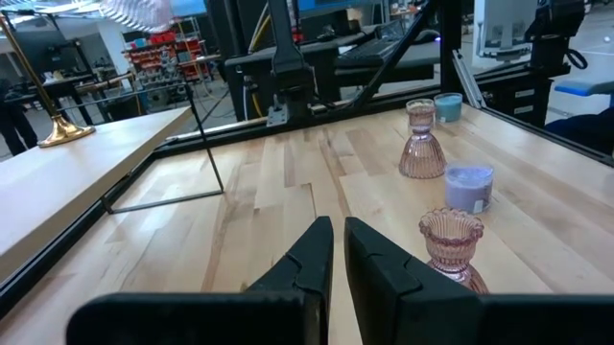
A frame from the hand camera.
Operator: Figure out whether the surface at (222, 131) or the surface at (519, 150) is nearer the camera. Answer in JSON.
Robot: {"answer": "surface at (519, 150)"}
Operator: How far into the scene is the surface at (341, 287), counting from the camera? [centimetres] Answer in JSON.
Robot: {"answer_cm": 27.9}
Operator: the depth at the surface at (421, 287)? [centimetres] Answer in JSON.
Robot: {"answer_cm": 6.0}
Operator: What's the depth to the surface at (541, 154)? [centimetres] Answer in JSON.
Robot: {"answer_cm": 42.1}
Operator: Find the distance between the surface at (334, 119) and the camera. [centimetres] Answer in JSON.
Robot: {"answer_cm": 71.1}
